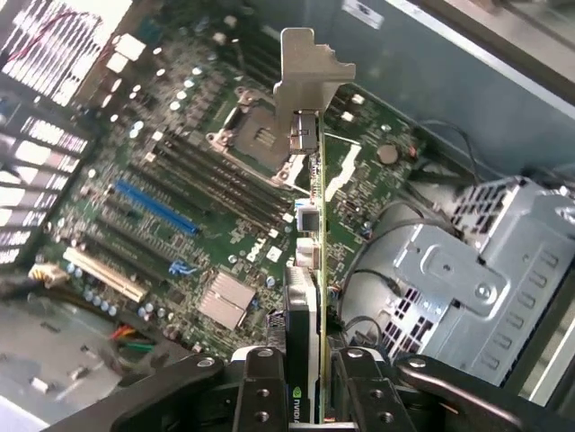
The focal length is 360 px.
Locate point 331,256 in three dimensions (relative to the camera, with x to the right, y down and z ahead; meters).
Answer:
(0.046, 0.037, 0.358)

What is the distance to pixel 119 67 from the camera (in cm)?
32.8

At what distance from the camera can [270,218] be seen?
1.157 feet

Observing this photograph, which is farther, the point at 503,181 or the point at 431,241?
the point at 503,181

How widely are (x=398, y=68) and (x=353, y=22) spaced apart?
0.05m

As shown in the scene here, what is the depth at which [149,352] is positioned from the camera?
0.29 m

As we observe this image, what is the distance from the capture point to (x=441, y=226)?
29.1 centimetres

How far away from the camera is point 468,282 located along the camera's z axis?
0.28 m

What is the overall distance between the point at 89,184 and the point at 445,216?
0.37m

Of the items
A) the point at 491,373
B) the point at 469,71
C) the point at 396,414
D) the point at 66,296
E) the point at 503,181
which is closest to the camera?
the point at 396,414

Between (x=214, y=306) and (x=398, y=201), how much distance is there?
0.707 feet

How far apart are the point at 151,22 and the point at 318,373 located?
0.37 m

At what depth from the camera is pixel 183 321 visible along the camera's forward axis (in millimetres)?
352

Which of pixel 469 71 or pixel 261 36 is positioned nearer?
pixel 469 71

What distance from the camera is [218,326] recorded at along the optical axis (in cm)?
35.2

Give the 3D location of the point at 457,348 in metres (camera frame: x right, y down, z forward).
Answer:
(0.135, 0.102, 0.277)

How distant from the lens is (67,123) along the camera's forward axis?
307 millimetres
